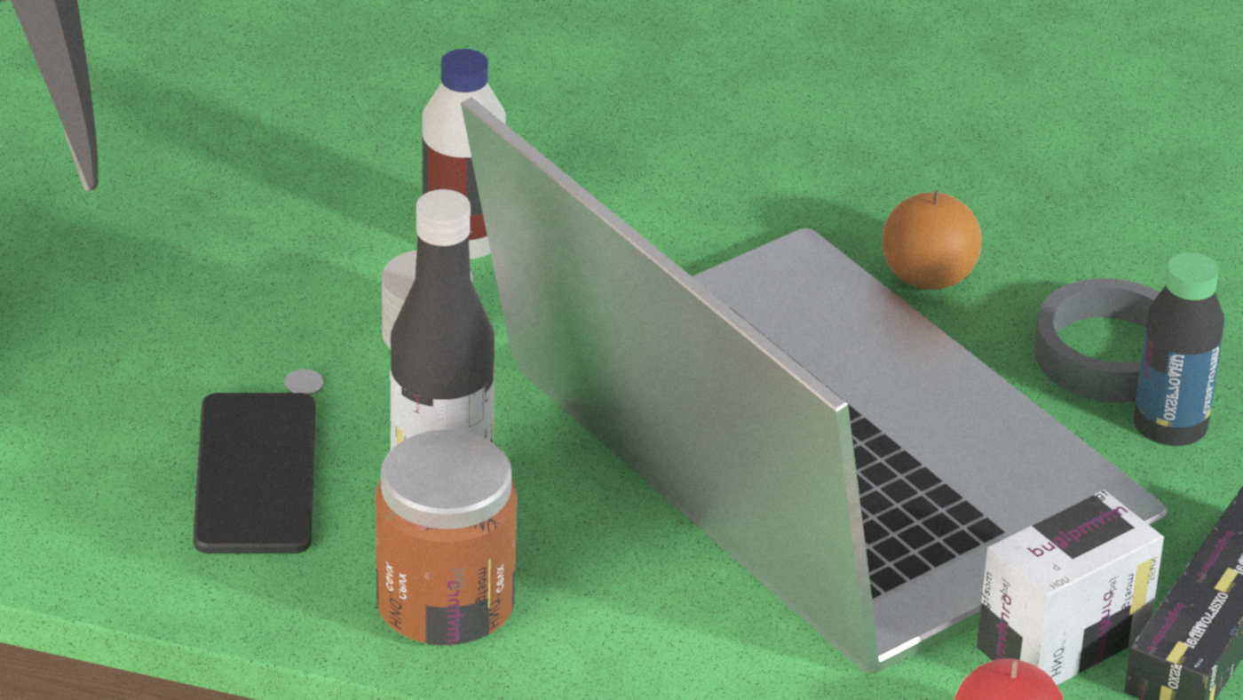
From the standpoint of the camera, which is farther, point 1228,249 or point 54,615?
point 1228,249

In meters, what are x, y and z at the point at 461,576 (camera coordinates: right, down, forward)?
(-0.090, 0.128, 2.342)

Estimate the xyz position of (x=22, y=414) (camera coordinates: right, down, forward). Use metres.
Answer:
(-0.366, 0.039, 2.532)

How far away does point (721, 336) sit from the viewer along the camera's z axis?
7.510ft

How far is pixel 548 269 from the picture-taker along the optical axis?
245.0cm

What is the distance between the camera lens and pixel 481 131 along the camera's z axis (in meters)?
2.42

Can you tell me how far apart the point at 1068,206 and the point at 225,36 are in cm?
59.4

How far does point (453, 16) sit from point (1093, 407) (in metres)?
0.58

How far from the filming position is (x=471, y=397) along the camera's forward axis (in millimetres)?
2380

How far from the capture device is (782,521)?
7.728ft

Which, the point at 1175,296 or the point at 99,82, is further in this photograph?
the point at 99,82

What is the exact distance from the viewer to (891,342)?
2.60 meters

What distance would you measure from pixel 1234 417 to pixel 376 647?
0.57 metres

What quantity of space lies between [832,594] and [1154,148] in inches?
22.37

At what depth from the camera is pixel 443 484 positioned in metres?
2.33

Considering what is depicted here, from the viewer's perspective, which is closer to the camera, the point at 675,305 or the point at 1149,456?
the point at 675,305

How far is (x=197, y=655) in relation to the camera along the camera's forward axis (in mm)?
2374
